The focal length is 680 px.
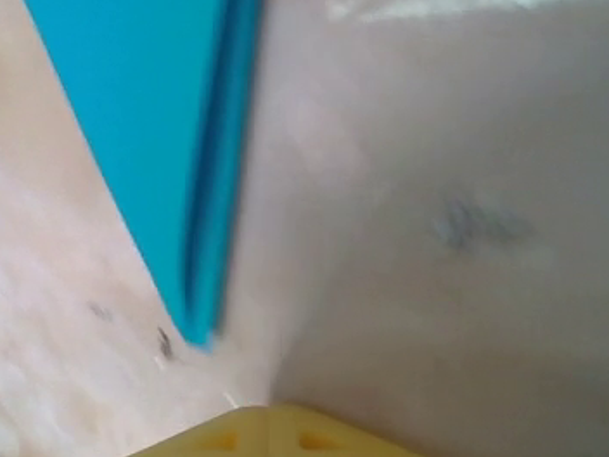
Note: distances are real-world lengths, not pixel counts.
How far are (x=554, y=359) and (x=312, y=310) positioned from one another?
0.028m

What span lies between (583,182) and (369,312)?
2.8 cm

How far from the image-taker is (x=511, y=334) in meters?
0.071

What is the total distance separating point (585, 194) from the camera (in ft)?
0.205

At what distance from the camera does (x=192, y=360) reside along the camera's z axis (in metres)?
0.100

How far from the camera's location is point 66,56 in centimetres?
9.5

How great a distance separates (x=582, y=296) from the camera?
66mm

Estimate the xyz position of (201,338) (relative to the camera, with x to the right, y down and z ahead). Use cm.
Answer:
(-1.5, 1.5, 9.6)

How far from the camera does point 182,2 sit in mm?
80

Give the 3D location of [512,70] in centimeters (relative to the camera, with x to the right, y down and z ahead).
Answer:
(1.9, -1.5, 6.2)

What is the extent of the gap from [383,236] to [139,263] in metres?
0.041

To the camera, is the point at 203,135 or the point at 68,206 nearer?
the point at 203,135

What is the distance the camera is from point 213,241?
0.291ft

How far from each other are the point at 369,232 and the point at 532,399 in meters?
0.024

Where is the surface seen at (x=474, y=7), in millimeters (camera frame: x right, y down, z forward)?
(16, -20, 62)

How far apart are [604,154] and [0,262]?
0.103 metres

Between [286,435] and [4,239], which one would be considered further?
[4,239]

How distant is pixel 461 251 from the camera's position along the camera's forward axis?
0.233ft

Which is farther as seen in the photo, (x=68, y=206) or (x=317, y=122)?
(x=68, y=206)

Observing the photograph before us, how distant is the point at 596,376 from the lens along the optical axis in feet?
0.222
